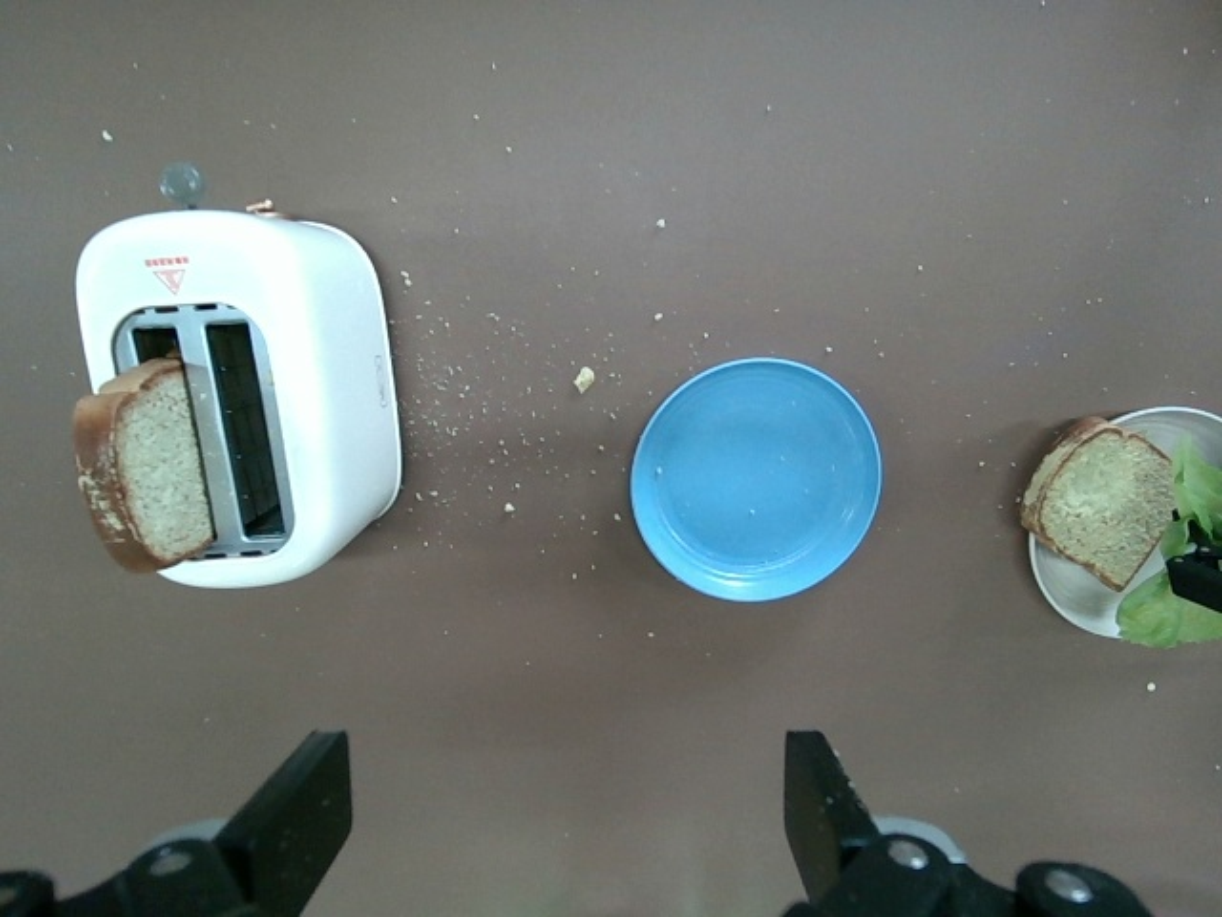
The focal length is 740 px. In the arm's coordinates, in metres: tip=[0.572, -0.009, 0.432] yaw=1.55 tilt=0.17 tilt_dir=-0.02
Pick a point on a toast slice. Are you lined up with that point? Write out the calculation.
Toast slice: at (142, 486)
Spot straight below the gripper: (602, 402)
Offset right in the image ≈ -0.234 m
Offset up in the image ≈ 0.000 m
Image right, in the arm's axes = (cos(yaw), sin(yaw)) = (cos(1.55), sin(1.55)) = (0.021, 1.000)
Image up, in the arm's axes = (-sin(yaw), cos(yaw)) = (-1.000, 0.021)
Move = offset right · image right + offset up · image up = -0.234 · (0.021, 1.000) + 0.000 · (-1.000, 0.021) = (-0.005, -0.234) m
Target = tip + move = (0.572, -0.009) + (-0.005, -0.234) = (0.567, -0.243) m
Distance to move = √((-0.005)² + (-0.234)²) = 0.234 m
Lined up (within 0.02 m)? 0.234 ≥ 0.02, so no
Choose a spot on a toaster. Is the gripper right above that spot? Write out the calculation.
Toaster: at (264, 300)
Spot straight below the gripper: (602, 402)
Offset right in the image ≈ -0.184 m
Offset up in the image ≈ 0.090 m
Image right, in the arm's axes = (cos(yaw), sin(yaw)) = (cos(1.55), sin(1.55)) = (0.021, 1.000)
Image up, in the arm's axes = (-sin(yaw), cos(yaw)) = (-1.000, 0.021)
Move = offset right · image right + offset up · image up = -0.184 · (0.021, 1.000) + 0.090 · (-1.000, 0.021) = (-0.094, -0.182) m
Target = tip + move = (0.572, -0.009) + (-0.094, -0.182) = (0.478, -0.191) m
Distance to move = √((-0.094)² + (-0.182)²) = 0.205 m
Lined up (within 0.02 m)? 0.205 ≥ 0.02, so no
